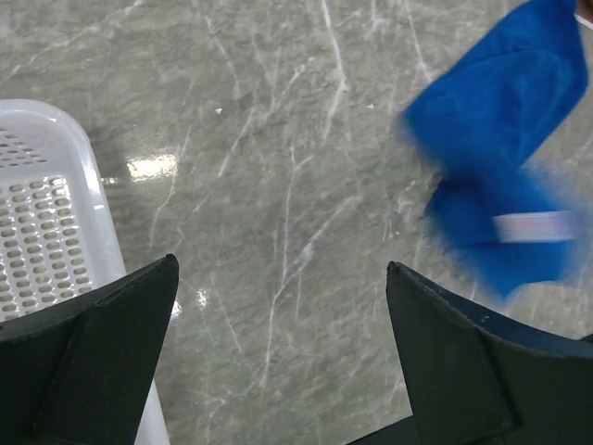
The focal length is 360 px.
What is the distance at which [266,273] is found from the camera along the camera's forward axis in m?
0.408

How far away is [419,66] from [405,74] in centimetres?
2.3

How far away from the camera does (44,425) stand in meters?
0.074

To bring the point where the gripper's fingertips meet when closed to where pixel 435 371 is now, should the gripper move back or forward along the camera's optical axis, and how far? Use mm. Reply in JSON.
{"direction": "back", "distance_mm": 51}

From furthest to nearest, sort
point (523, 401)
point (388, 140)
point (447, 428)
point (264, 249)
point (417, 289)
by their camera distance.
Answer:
point (388, 140) > point (264, 249) > point (417, 289) > point (447, 428) > point (523, 401)

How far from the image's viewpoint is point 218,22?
36.6 centimetres

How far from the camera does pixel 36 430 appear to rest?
7.3cm

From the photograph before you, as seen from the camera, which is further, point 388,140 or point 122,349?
point 388,140

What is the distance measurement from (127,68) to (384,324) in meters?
0.408

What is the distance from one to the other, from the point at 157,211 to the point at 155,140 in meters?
0.071

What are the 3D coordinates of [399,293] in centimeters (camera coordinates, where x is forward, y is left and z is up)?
(13.2, -3.8, -2.5)

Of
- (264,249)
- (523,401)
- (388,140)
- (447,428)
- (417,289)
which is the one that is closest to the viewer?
(523,401)

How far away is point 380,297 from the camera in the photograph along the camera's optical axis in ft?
1.504

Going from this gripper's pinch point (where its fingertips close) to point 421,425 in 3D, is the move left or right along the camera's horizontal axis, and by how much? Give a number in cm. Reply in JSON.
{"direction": "right", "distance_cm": 4.4}

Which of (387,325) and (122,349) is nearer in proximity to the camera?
(122,349)

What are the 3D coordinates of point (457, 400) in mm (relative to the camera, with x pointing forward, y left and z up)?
(85, -38, -42)

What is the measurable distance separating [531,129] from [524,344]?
55.1 centimetres

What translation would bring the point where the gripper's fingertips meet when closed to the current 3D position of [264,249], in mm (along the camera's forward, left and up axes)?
(255, 28, -10)

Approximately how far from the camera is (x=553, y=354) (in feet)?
0.184

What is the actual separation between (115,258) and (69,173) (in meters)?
0.131

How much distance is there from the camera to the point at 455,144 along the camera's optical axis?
46.5 centimetres

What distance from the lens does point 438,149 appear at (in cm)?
46.1

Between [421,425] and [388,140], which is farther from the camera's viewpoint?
[388,140]

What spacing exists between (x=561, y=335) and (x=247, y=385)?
50.7 centimetres

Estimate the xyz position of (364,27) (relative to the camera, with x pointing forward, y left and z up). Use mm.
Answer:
(417, -80, 229)

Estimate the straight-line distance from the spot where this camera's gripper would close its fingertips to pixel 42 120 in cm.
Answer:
20.3

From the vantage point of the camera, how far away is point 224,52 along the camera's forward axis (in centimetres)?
37.1
